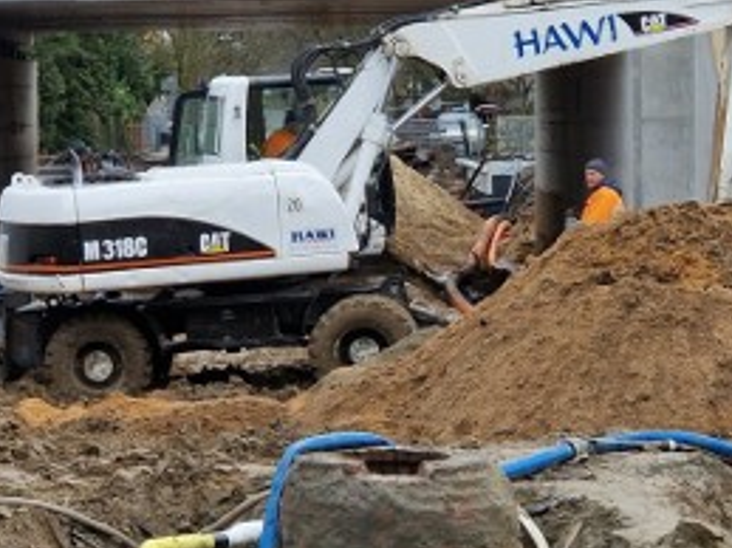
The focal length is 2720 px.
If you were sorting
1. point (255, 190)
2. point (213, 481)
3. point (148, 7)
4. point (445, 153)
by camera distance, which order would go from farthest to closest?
point (445, 153), point (148, 7), point (255, 190), point (213, 481)

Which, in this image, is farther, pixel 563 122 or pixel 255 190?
pixel 563 122

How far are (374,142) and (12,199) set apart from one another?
299cm

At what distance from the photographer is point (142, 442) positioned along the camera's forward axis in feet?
57.7

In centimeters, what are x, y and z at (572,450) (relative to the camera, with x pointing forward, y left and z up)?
(1510, -115, -98)

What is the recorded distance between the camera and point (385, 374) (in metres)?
19.0

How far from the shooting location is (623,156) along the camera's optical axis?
31.1 metres

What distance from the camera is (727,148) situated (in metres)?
23.3

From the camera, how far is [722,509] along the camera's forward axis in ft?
46.2

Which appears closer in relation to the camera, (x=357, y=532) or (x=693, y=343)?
(x=357, y=532)

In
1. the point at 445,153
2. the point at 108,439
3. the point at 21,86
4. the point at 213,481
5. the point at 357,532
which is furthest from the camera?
the point at 445,153

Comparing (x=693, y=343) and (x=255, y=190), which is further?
(x=255, y=190)

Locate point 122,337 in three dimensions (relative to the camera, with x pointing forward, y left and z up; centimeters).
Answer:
(2187, 195, -51)

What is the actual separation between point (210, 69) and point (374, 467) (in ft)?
181

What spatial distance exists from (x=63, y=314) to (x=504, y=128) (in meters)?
40.6

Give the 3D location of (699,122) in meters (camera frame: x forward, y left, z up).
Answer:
(30.61, -3.76, 1.71)

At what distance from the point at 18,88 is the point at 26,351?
1900cm

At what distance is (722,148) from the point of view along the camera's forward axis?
23.3 metres

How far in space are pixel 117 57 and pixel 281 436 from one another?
46276 millimetres

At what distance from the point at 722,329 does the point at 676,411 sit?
2.98 feet

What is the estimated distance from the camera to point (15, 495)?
1498cm

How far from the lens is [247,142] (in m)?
28.7

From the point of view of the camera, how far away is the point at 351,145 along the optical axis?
73.3 feet
